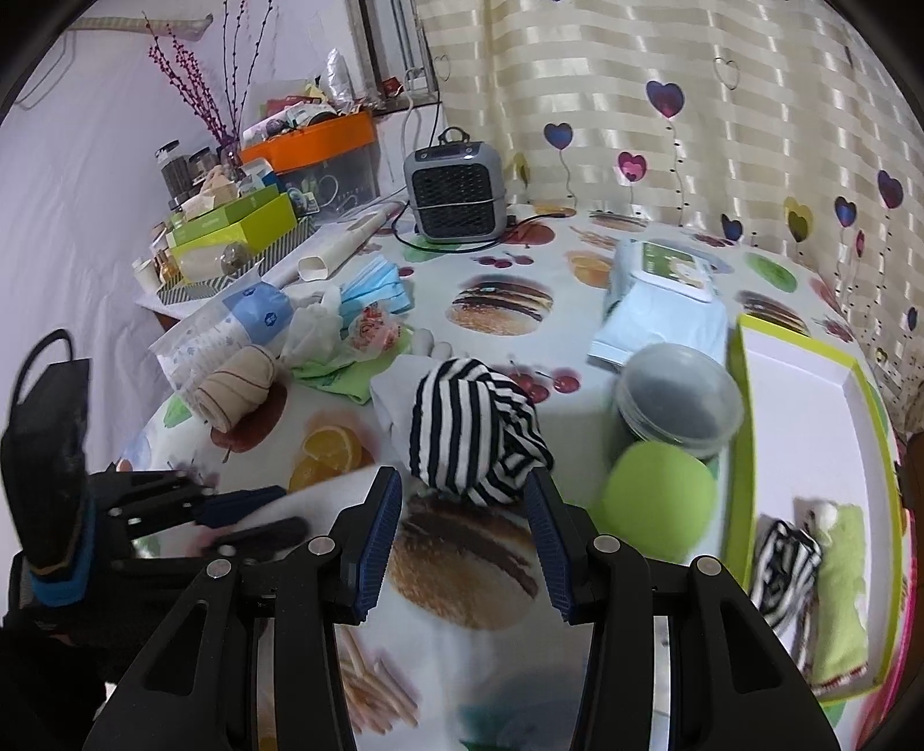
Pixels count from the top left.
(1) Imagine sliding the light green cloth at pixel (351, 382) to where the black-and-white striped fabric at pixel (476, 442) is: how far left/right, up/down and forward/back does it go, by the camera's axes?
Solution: Right: 9.1 cm, down: 3.2 cm and back: 8.7 cm
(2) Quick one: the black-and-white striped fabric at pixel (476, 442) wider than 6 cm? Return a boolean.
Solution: True
